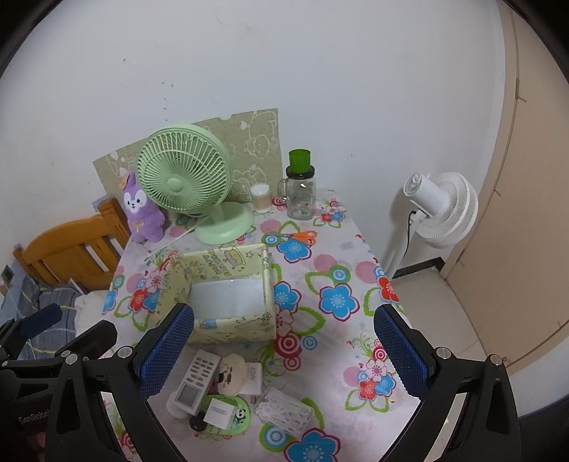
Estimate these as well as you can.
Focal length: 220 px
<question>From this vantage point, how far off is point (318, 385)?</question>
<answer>30.0 cm</answer>
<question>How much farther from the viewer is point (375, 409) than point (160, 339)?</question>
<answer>18.0 cm</answer>
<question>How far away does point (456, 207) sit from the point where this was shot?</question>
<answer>53.5 cm</answer>
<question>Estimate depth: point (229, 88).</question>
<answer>44.6 cm</answer>
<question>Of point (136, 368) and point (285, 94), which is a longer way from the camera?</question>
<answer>point (285, 94)</answer>
